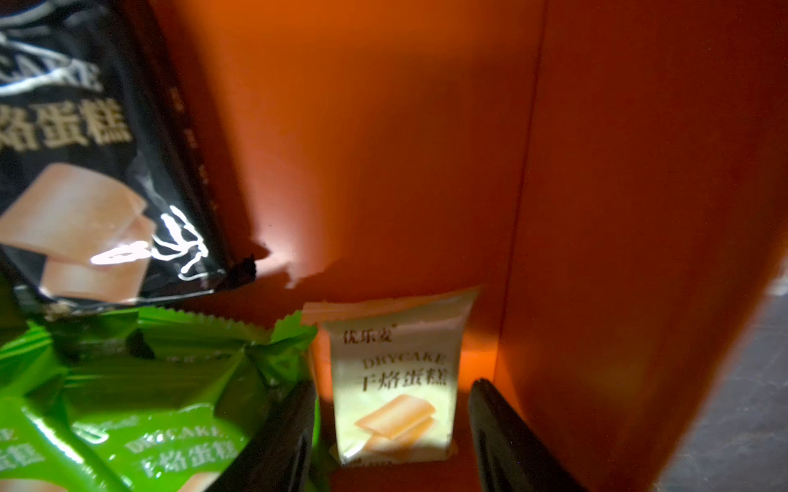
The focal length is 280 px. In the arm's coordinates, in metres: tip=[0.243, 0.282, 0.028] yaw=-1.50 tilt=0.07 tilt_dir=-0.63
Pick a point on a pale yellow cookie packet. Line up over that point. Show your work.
Pale yellow cookie packet: pixel (394, 366)
Where the gripper would land: (390, 395)
Offset right in the image ≈ 0.001 m
Offset up in the image ≈ 0.012 m
Image right, in the arm's axes = (cos(yaw), sin(yaw)) = (cos(-1.50), sin(-1.50)) = (0.071, -0.997)
Image up, in the arm's axes = (-sin(yaw), cos(yaw)) = (0.997, 0.071)
Move = offset right × image right + offset up × image up = 0.001 × (0.071, -0.997) + 0.012 × (0.997, 0.071) = (0.012, 0.000) m
Target = tip + move = (0.243, 0.282) + (0.012, 0.000) = (0.255, 0.282) m
Distance to move = √(0.012² + 0.000²) = 0.012 m
Lined up already (within 0.02 m)? 0.012 < 0.02, so yes
